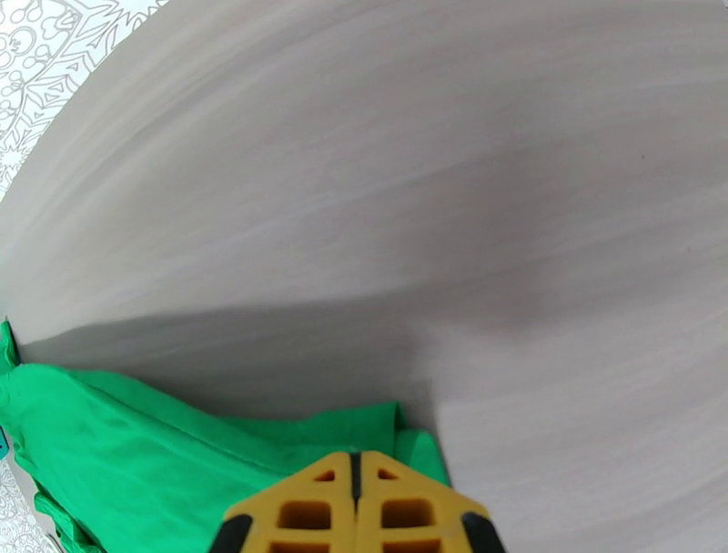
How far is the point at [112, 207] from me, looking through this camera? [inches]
7 in
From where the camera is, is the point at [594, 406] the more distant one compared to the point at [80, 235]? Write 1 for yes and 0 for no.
0
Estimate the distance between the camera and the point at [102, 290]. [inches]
7 in
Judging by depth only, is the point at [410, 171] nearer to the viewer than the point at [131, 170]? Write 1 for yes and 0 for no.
1
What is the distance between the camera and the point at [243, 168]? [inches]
6 in
